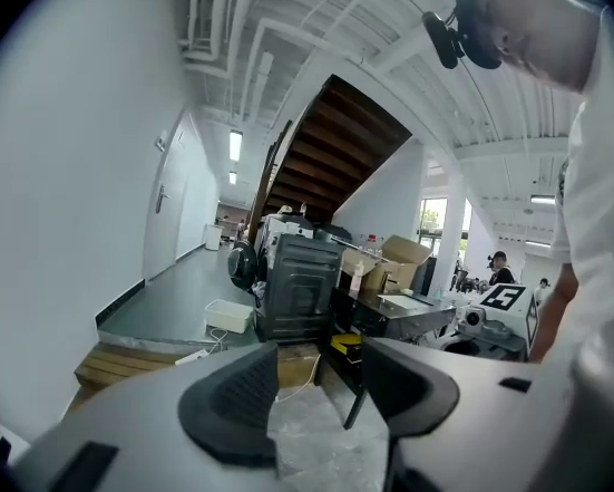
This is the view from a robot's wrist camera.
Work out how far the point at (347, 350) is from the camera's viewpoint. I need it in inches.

42.7 in

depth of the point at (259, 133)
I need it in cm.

284.1 cm

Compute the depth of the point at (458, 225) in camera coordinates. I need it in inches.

74.4 in

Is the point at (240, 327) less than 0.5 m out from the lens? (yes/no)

No

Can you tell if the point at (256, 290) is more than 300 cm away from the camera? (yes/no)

No

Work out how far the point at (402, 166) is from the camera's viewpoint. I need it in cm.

196.0 cm

